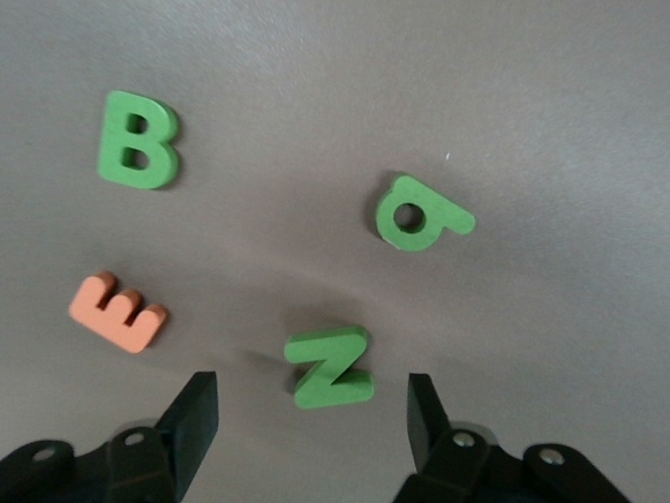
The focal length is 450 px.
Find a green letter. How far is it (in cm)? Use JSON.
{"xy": [129, 110], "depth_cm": 14.8}
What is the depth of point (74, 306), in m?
0.166
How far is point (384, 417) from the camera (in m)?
0.186
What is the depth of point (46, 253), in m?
0.168
